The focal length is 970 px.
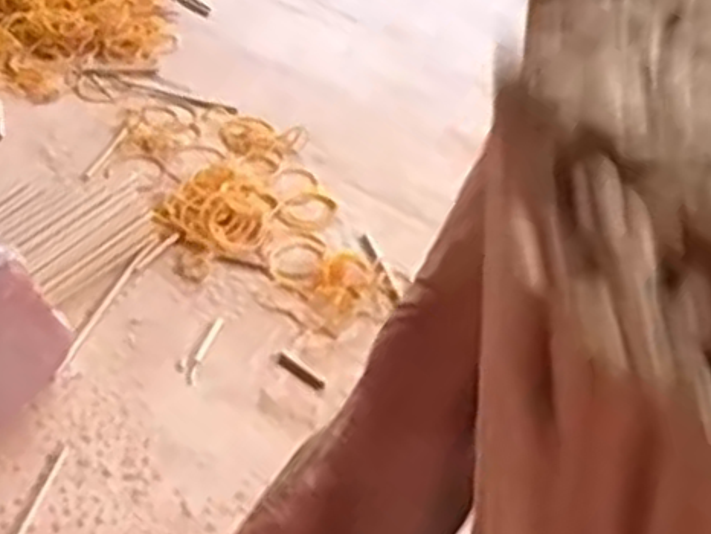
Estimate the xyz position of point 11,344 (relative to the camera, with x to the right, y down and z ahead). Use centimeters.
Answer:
(-17.6, 4.0, 47.9)

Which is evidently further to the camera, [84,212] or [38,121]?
[38,121]

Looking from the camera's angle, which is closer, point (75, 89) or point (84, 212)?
point (84, 212)

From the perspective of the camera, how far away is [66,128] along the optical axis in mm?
728

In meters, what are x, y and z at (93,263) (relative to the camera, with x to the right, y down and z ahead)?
(-0.168, -0.001, 0.603)

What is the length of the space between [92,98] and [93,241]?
199mm

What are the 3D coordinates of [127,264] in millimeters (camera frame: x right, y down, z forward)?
(-147, -1, 608)

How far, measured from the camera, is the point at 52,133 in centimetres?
72.5

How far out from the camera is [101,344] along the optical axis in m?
0.559

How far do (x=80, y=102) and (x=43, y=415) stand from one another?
1.072 feet

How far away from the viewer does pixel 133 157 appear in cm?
69.8

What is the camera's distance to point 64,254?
1.971 ft

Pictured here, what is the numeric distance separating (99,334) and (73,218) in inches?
4.14

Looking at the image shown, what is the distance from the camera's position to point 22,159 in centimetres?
69.3

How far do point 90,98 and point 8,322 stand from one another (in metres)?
0.344

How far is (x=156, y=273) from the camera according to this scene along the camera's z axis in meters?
0.611

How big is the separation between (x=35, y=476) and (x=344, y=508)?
35.9 cm

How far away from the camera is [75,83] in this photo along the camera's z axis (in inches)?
30.70

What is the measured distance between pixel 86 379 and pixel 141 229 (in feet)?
0.414

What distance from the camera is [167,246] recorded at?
0.626 m
